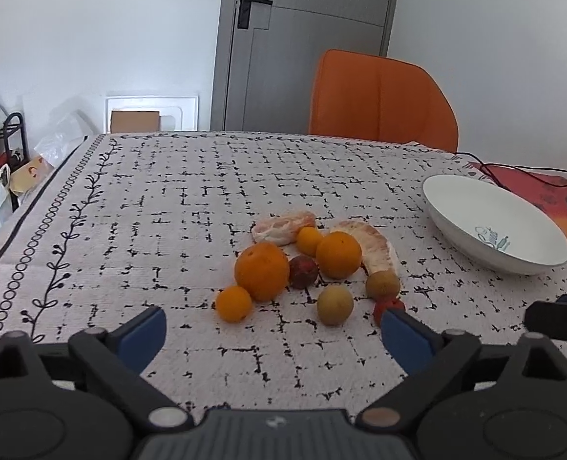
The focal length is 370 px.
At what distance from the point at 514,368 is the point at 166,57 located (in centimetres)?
178.6

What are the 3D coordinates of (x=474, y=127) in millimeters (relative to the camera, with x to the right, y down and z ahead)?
(723, -384, 1199)

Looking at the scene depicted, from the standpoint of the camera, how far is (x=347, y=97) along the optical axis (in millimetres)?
840

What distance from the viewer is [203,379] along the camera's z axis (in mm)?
198

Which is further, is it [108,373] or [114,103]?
[114,103]

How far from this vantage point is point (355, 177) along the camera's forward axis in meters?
0.484

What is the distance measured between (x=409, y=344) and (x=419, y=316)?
0.568 feet

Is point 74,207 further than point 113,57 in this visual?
No

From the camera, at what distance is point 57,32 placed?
128.9 cm

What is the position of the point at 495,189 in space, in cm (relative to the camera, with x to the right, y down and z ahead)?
(30.1, -5.6, 45.0)

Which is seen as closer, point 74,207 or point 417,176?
point 74,207

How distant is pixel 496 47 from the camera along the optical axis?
1022 millimetres

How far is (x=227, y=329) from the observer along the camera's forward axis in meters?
0.237

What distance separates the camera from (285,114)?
1805 millimetres

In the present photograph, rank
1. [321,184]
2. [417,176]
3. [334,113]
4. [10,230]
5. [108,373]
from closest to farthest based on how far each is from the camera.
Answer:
[108,373] → [10,230] → [321,184] → [417,176] → [334,113]

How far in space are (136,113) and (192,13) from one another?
54.9 cm

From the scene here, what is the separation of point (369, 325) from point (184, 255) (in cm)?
16.0

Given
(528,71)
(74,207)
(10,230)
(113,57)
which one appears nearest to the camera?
(10,230)

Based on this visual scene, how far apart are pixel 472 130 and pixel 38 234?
1.380 m

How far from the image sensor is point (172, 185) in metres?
0.398

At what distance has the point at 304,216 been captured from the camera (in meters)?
0.341

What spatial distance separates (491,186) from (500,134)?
2.689ft

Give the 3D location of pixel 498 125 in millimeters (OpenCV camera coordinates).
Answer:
(760, -366, 1082)
